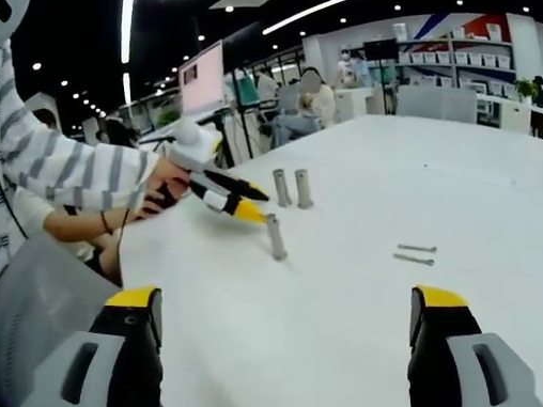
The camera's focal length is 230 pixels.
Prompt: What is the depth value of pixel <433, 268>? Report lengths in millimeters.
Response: Approx. 199 millimeters.

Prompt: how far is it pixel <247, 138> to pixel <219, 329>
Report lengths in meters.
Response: Approx. 1.990 meters.

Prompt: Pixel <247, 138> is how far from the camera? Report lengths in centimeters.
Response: Approx. 204.6 centimeters.

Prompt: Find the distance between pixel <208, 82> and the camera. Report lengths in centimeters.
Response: Approx. 71.0 centimeters.

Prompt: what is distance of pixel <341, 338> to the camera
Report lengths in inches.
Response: Approx. 6.7 inches.

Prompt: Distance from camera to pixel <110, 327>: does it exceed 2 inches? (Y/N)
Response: Y.

